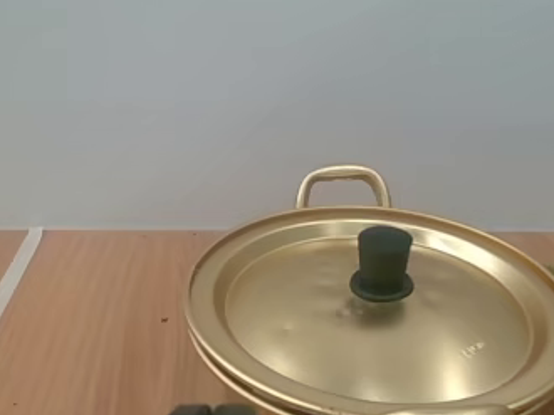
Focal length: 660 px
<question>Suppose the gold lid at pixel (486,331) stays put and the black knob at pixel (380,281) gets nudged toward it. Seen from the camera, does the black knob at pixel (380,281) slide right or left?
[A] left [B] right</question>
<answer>[B]</answer>
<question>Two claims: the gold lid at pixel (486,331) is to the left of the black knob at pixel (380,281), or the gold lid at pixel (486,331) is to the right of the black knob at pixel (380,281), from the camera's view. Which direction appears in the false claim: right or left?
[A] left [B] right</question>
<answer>[A]</answer>
